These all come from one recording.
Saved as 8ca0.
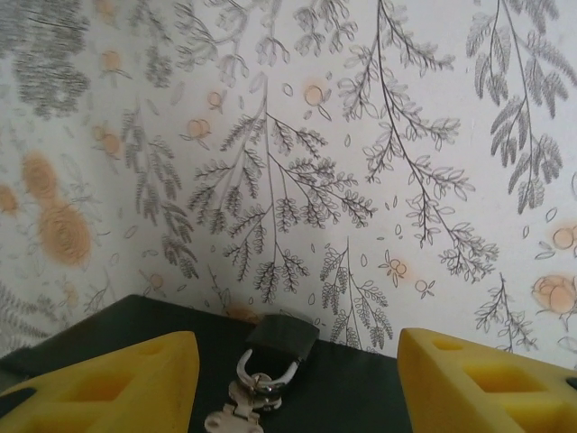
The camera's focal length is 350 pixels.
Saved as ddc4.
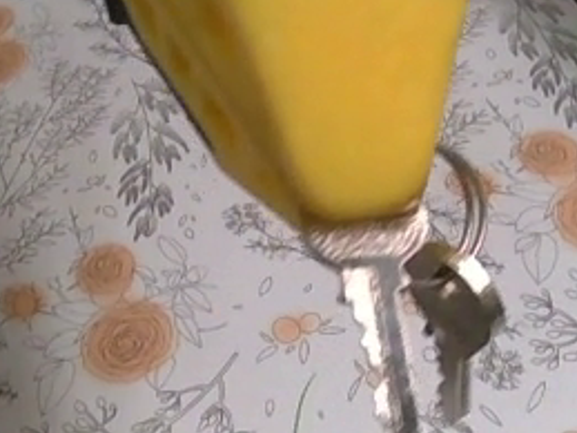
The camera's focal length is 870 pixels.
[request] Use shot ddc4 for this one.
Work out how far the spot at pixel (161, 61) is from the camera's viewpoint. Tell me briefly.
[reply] 5.8 in, roughly.
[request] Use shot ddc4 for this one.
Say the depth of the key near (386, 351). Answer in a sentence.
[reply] I'd say 4.0 in.
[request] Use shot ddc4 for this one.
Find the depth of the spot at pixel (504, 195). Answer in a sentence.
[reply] It's about 14.9 in away.
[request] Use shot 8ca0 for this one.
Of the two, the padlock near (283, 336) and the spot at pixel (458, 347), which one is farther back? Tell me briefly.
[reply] Looks like the padlock near (283, 336).
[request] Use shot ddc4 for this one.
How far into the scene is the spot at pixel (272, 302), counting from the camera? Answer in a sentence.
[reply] The depth is 14.0 in.
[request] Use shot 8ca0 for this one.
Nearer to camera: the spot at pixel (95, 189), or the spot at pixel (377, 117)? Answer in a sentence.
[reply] The spot at pixel (377, 117) sits closer.
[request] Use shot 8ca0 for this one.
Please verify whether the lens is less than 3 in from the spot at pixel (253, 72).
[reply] No
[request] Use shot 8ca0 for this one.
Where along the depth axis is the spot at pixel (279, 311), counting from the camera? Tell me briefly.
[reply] Estimated at 7.9 in.
